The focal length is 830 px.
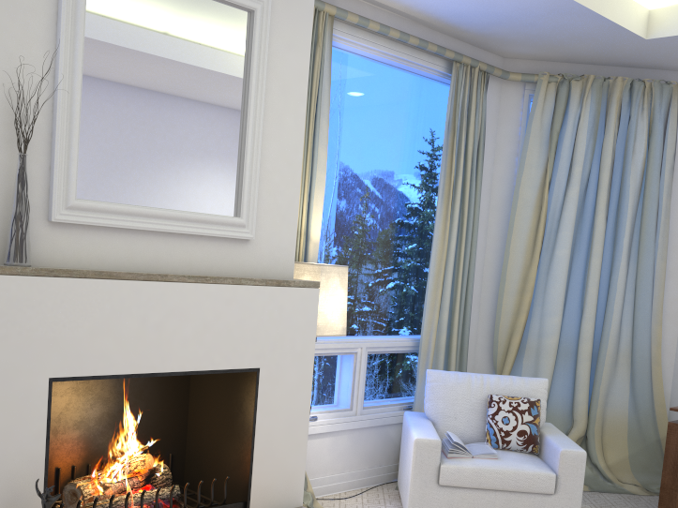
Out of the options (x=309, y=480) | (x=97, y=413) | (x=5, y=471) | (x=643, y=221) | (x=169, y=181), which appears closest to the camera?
(x=5, y=471)

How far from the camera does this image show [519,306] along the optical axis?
4.99 m

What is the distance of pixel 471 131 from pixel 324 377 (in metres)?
1.65

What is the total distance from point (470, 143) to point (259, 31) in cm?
186

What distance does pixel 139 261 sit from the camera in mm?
2975

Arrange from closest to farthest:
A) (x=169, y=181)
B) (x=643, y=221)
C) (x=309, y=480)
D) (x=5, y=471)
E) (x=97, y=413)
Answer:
(x=5, y=471), (x=169, y=181), (x=97, y=413), (x=309, y=480), (x=643, y=221)

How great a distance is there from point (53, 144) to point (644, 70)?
145 inches

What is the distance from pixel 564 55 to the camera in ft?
16.2

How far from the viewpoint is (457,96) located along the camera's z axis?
469 cm

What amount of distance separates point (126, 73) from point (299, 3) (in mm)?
874

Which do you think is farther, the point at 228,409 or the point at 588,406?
the point at 588,406

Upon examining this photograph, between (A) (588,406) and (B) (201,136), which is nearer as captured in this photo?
(B) (201,136)

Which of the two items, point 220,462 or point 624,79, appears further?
point 624,79

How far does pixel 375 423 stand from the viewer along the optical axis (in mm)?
4463

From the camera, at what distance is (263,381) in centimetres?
327

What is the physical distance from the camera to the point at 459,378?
4209 mm

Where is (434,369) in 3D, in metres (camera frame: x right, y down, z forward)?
(0.50, 0.60, 4.26)

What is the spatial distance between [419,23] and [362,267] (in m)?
1.32

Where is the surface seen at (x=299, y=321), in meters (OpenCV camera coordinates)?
(-0.16, 0.28, 3.40)

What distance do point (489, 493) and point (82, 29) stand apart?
256 centimetres

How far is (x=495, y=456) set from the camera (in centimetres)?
381

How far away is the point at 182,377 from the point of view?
11.6ft

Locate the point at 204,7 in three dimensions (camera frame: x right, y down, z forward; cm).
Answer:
(-49, -89, 311)
